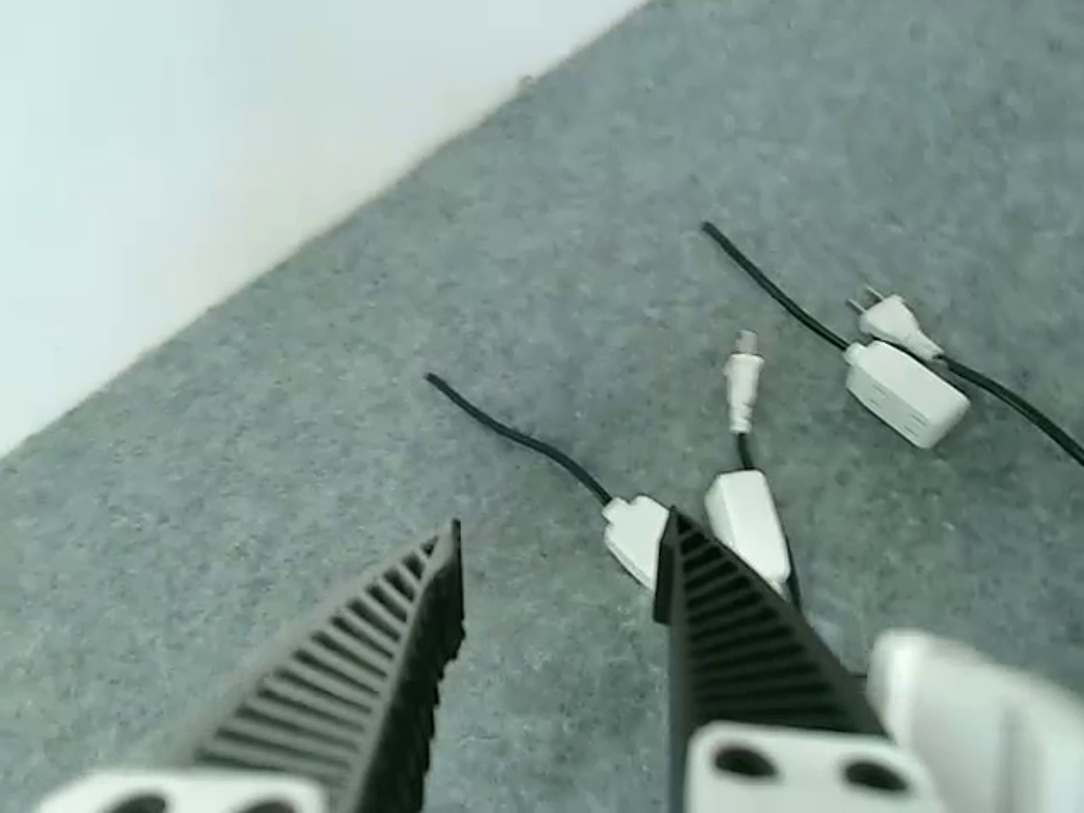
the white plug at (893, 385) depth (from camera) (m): 0.36
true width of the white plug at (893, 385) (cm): 3
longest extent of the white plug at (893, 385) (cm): 6
